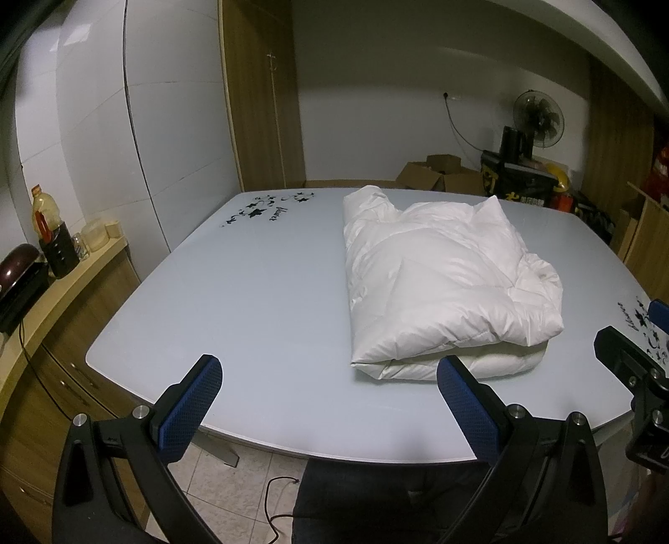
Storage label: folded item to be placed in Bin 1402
Q1. Say whether the jacket seen at column 443, row 280 sits closer to the lens than the surface at column 223, row 339 does.
A1. Yep.

Q2. How far away does the surface at column 377, row 155 sit from the point where this was shot? In mm, please. Reply in plain English.
A2. The estimated depth of the surface at column 377, row 155 from the camera is 1745 mm.

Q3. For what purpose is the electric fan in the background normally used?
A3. Circulating air for cooling

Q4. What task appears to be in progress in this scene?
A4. A white padded textile item appears to be being folded on the table.

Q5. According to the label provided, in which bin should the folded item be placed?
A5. The folded item should be placed in Bin 1402.

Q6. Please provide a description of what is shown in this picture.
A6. A folded white padded textile item lies on a glossy white table with black floral decorations, with black gripper fingers in the foreground and a wooden cabinet, cardboard boxes and an electric fan in the background.

